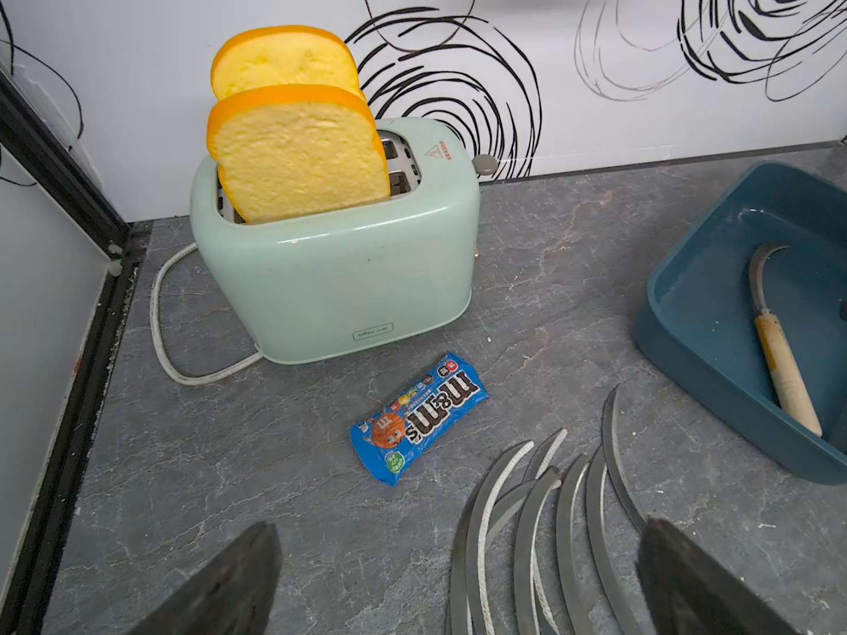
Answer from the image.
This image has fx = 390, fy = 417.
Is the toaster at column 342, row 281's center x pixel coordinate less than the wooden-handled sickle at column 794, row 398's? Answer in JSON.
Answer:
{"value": "yes"}
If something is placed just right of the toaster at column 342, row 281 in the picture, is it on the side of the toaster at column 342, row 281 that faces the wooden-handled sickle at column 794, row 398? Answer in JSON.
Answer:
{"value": "yes"}
